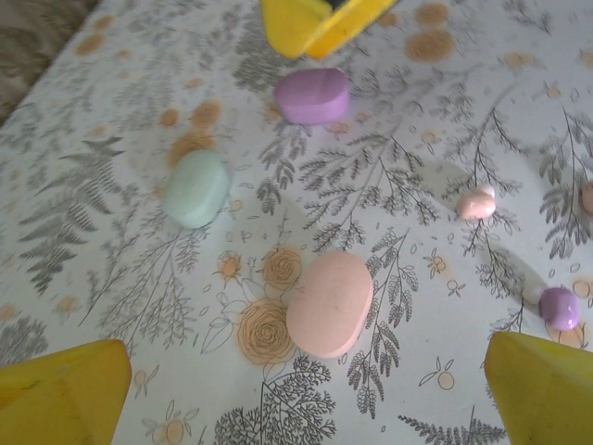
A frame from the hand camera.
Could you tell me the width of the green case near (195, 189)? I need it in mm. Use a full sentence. A gripper closing on the green case near (195, 189) needs an opening of about 45 mm.
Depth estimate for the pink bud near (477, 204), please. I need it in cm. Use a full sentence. The pink bud near (477, 204) is at a depth of 21.2 cm.
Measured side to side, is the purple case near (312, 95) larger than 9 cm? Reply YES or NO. NO
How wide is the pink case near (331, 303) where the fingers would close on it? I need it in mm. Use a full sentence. The pink case near (331, 303) is approximately 40 mm in width.
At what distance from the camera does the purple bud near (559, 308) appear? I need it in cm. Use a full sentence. From where the picture was taken, the purple bud near (559, 308) is about 17.7 cm away.
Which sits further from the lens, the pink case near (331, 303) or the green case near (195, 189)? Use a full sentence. Of the green case near (195, 189) and the pink case near (331, 303), the camera is farther from the green case.
